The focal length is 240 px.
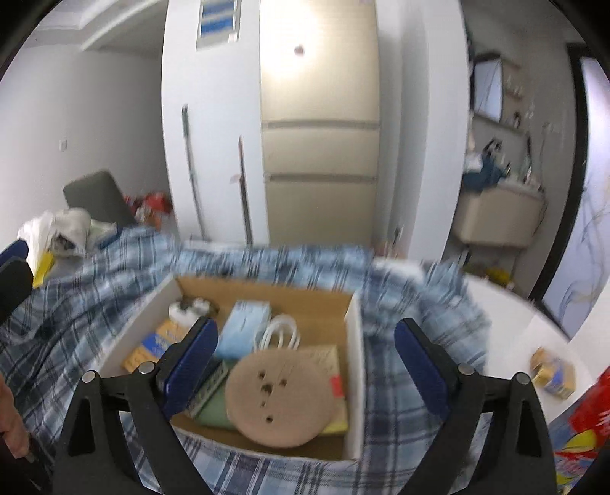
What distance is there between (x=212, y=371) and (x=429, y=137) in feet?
4.020

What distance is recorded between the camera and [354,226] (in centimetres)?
112.5

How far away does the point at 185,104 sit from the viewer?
4.185 ft

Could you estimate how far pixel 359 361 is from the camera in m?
0.182

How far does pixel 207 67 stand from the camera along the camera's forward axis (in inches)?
44.48

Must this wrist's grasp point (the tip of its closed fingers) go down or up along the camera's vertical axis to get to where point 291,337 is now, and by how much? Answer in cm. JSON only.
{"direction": "down", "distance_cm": 4.9}

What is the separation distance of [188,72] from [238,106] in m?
0.526

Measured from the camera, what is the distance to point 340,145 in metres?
0.937

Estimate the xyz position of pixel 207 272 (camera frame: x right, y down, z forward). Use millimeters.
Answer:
(-154, 30, 354)

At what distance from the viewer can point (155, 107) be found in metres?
2.358

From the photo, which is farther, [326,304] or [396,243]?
[396,243]

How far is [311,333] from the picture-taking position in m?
0.259

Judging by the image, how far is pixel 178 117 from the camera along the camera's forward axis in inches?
52.43

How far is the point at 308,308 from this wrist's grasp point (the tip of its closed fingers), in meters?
0.152

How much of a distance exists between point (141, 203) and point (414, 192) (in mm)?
2976

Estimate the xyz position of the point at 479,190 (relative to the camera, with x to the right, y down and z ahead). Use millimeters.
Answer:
(953, -350, 980)

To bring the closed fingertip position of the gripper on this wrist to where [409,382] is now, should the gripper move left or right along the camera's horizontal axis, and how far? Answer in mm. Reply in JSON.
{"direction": "right", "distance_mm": 103}

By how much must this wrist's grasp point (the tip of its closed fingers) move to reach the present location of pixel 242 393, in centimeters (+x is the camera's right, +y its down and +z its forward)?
(-4.6, 6.6, 1.7)

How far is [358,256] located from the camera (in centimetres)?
40.5

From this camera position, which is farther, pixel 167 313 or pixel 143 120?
pixel 143 120

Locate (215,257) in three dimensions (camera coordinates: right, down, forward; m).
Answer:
(-0.152, 0.006, 0.386)

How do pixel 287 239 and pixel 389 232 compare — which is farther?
pixel 389 232

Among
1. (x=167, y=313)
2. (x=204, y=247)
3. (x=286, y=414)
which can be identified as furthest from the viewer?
(x=204, y=247)

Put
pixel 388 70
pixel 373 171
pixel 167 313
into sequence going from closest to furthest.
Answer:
pixel 167 313
pixel 373 171
pixel 388 70

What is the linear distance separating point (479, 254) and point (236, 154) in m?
2.129

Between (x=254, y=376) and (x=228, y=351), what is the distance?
0.200 feet

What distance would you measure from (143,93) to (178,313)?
357.4 cm
